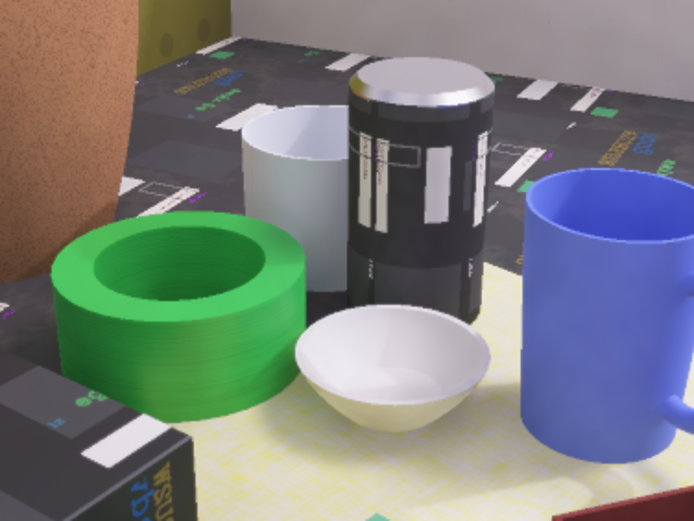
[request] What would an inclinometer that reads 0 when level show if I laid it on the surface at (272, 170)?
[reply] around 90 deg
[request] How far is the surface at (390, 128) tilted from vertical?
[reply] around 0 deg
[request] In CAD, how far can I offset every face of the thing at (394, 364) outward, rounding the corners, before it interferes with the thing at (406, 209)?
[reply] around 8 mm
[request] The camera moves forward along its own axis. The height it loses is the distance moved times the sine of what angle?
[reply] around 26 deg
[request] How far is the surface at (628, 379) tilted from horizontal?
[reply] around 87 deg
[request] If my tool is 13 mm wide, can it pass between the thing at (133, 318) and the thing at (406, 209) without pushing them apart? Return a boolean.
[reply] true
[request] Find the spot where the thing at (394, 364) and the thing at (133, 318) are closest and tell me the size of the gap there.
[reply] around 5 mm
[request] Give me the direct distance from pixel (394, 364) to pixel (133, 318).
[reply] around 121 mm
